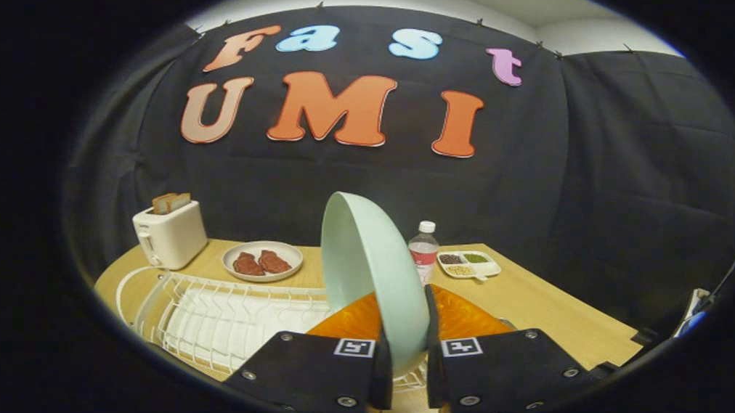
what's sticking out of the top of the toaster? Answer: slices of bread
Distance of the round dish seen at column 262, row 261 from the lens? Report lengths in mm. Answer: 527 millimeters.
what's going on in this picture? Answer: a gripper is holding a pale green bowl by a white dish rack on a wooden table, with a toaster, a plate of food, a bottle and a divided tray behind it, and colorful letters on a black curtain.
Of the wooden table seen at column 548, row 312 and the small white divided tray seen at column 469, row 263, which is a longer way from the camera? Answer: The small white divided tray.
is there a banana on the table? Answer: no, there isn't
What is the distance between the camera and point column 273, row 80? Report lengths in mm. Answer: 593 millimeters.
